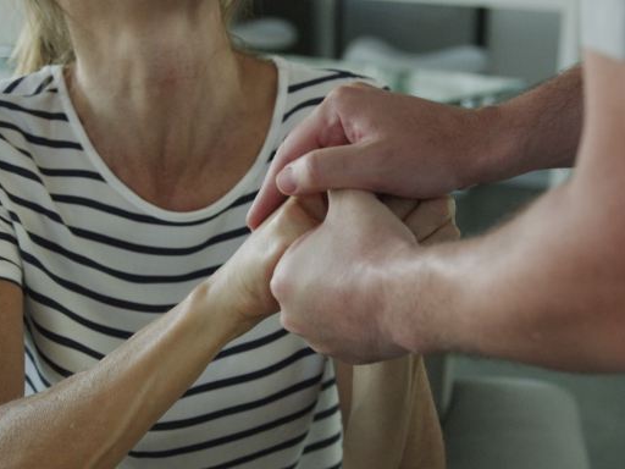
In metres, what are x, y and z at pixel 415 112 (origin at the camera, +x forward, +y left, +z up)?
(1.07, -0.10, 0.11)

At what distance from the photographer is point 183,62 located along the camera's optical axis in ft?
4.21

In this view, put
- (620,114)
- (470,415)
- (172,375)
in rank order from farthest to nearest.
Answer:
(470,415)
(172,375)
(620,114)

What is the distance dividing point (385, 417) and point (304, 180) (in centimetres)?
35

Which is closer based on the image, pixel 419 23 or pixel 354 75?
pixel 354 75

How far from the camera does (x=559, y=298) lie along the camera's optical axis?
2.10ft

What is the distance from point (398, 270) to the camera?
75 centimetres

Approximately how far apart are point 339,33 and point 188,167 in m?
4.18

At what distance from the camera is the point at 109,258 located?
1.27 metres

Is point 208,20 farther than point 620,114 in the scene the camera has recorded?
Yes

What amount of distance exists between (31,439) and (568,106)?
1.88ft

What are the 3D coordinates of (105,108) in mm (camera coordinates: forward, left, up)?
(1301, 231, 141)

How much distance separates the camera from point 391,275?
757 mm

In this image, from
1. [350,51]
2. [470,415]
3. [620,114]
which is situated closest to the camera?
[620,114]

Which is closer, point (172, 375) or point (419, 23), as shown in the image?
point (172, 375)

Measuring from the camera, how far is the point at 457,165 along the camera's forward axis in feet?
3.49

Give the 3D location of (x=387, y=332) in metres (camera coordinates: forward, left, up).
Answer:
(0.76, -0.05, -0.06)

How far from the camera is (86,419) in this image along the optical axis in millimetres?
1020

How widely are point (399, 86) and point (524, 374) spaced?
2.88 ft

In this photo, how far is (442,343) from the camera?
2.36 ft

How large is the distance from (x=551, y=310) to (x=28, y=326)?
750 millimetres

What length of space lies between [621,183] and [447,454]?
2.84ft

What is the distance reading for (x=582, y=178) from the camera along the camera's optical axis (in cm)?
63
